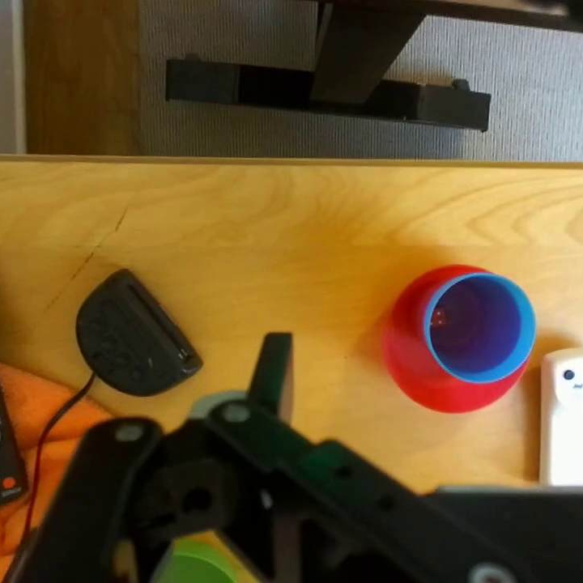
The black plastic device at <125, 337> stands 4 cm high.
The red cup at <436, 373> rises 11 cm from the table.
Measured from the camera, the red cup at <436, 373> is 45 cm away.
